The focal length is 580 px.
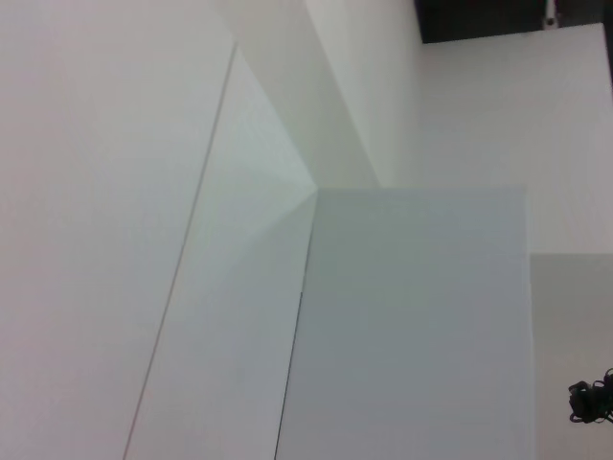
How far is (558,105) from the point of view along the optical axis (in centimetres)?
231.7

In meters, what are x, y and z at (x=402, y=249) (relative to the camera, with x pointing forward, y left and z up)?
(1.072, -0.188, -0.031)

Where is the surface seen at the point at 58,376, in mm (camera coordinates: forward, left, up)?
(525, 215, -128)

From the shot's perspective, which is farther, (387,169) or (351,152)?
(387,169)

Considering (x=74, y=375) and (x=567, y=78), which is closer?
(x=74, y=375)

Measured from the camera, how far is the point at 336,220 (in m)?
1.135

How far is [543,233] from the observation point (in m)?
2.099

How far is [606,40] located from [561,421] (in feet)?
5.080

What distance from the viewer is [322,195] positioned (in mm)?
1173

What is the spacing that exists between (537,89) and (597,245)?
28.19 inches

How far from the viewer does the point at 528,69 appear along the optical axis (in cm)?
243.2

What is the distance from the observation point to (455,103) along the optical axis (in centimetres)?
244.9

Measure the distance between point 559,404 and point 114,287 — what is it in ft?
5.479

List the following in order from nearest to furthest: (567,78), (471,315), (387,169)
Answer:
(471,315) → (387,169) → (567,78)

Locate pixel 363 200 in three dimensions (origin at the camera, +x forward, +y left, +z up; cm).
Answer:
(114.3, -12.4, 6.3)

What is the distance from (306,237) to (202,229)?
38.4 cm

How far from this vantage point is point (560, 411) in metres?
1.834

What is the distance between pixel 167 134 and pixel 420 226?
559 millimetres

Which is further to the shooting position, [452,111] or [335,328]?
[452,111]

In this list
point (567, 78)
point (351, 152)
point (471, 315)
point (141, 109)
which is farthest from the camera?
point (567, 78)

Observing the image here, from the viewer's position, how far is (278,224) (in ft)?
3.231

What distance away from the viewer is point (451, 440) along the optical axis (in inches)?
35.45

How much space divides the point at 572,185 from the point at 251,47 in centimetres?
159.9
